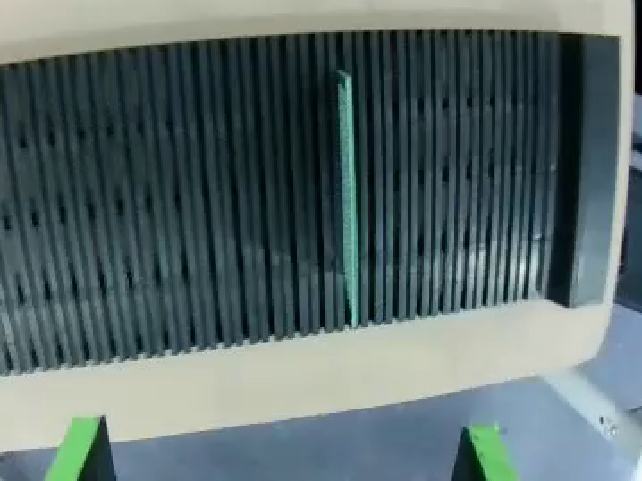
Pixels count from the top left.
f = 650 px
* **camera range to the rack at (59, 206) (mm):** 325
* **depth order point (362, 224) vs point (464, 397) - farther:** point (464, 397)
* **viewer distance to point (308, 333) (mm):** 387
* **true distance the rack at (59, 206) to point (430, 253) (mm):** 221
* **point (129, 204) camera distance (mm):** 334
